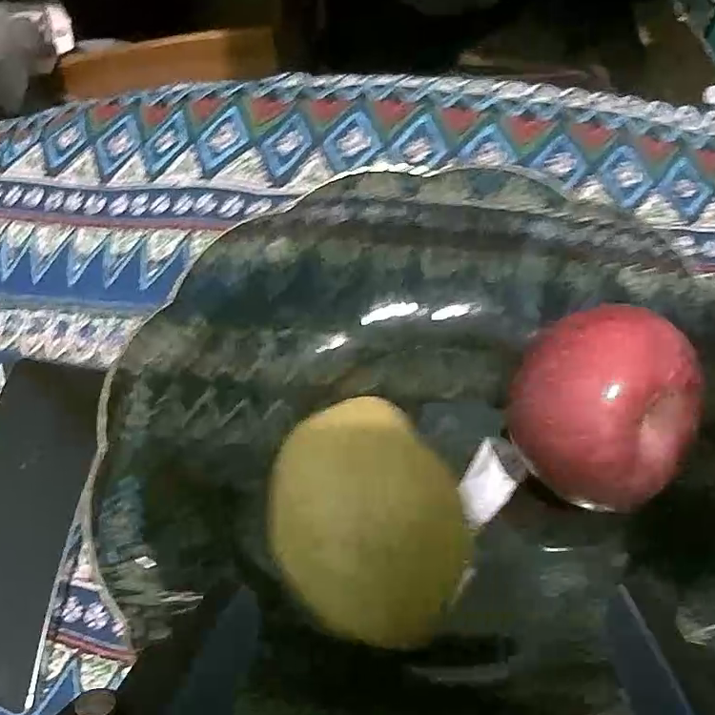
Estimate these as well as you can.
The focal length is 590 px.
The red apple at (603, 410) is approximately 6.2 centimeters in width.
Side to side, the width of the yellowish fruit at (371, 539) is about 6.0 centimeters.
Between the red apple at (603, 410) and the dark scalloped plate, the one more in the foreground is the red apple.
